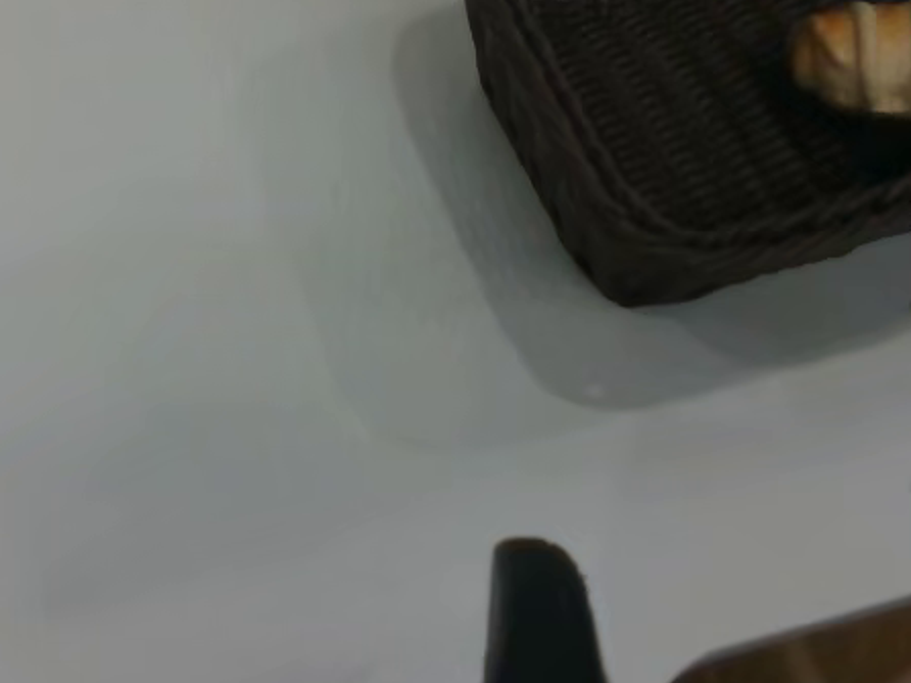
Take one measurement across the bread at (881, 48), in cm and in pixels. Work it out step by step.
Actual span: about 4.2 cm
Opposite edges: (881, 3), (881, 115)
Apparent span = 115 - 3 = 112 px
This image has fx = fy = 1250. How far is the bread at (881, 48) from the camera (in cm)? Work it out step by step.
Distance = focal length * actual span / apparent span = 1250 * 4.2 / 112 = 46.9 cm
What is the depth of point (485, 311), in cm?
47.8
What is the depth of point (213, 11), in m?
0.55
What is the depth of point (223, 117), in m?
0.52
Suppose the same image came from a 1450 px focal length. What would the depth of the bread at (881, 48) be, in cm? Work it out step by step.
Distance = focal length * actual span / apparent span = 1450 * 4.2 / 112 = 54.4 cm
